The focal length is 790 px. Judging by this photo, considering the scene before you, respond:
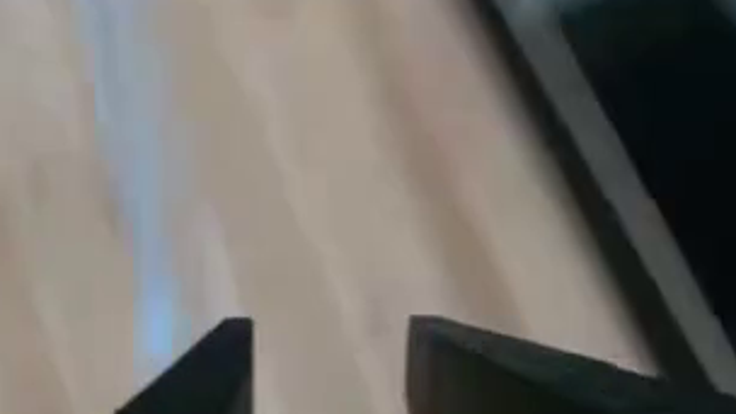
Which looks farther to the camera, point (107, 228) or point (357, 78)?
point (357, 78)

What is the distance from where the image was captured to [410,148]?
423mm

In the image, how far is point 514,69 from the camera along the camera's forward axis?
0.457 metres

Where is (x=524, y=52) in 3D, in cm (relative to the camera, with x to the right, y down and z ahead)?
(8.5, -8.6, 45.6)

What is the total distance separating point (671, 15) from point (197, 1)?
19.32 inches

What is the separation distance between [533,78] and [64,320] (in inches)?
11.09

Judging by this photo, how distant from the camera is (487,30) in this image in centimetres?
46.4

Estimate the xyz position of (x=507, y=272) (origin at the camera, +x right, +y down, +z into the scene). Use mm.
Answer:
(68, 33, 410)

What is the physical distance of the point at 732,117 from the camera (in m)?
0.715

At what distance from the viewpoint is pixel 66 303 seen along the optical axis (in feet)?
1.094

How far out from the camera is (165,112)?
1.274 ft

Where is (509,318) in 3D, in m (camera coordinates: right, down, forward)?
(0.068, 0.055, 0.399)

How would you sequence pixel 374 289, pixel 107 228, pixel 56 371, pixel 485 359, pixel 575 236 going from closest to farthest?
pixel 485 359 → pixel 56 371 → pixel 107 228 → pixel 374 289 → pixel 575 236

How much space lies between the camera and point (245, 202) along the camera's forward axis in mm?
382

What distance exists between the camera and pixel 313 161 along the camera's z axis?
15.84 inches

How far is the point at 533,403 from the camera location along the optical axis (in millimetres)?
77

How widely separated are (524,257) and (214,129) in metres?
0.171

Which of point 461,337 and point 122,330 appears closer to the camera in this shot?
point 461,337

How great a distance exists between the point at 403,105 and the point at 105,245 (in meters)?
0.178

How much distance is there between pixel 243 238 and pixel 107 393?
0.096 m

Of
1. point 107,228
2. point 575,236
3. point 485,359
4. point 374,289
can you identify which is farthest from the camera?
point 575,236

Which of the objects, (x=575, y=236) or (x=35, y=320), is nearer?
(x=35, y=320)

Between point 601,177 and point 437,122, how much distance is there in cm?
9.1
